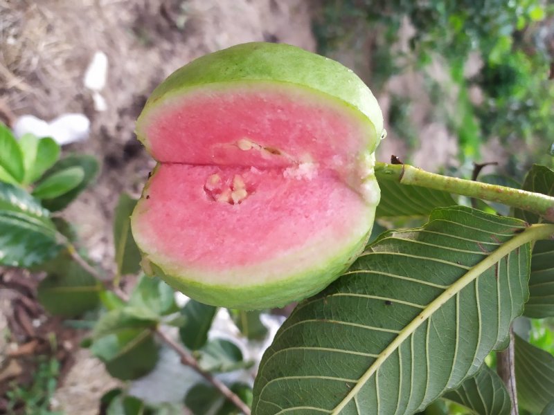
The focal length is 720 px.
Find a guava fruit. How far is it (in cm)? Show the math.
Pixel: (257, 176)
Endpoints: (203, 302), (309, 53)
Size in pixels = sqrt((309 - 203)^2 + (302 - 53)^2) = 271 px
Real size: about 8.3 cm
Distance = focal length * real size / size in pixels = 720 * 8.3 / 271 = 22.1 cm
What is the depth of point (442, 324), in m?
0.230
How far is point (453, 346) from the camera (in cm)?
22.9
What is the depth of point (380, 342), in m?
0.228
